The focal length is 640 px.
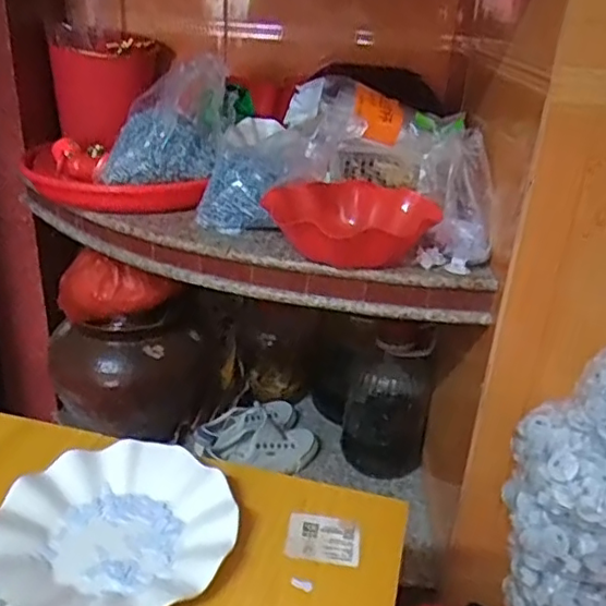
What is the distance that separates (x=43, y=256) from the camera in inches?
48.25

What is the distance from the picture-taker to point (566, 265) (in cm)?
81.3

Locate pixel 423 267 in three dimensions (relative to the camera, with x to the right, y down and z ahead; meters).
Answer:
(0.154, -0.045, 0.824)

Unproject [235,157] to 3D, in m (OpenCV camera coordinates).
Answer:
(-0.098, -0.213, 0.940)

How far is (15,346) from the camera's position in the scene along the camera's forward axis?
131.9 centimetres

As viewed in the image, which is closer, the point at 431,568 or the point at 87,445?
the point at 87,445

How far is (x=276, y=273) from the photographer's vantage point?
2.799 ft

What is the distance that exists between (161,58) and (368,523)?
3.180 feet

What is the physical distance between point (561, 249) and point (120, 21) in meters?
0.990

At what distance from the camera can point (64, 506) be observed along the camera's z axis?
0.527 metres

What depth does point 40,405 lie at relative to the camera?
54.09 inches

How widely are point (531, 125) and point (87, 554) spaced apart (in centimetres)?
77.9

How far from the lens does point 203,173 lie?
99.2 centimetres

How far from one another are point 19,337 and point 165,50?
639 millimetres

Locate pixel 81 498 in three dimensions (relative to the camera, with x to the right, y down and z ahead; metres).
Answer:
(-0.186, 0.164, 0.539)

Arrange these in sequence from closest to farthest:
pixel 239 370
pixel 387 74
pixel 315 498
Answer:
pixel 315 498 < pixel 387 74 < pixel 239 370

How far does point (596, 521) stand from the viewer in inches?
26.51

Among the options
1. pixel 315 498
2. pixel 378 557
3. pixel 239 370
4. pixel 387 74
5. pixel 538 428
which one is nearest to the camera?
pixel 378 557

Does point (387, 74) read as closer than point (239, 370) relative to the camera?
Yes

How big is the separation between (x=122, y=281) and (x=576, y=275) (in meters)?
0.722

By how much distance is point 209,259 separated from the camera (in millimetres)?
884

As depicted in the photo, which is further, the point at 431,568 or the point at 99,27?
the point at 99,27

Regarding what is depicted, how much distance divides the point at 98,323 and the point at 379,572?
81.6 centimetres
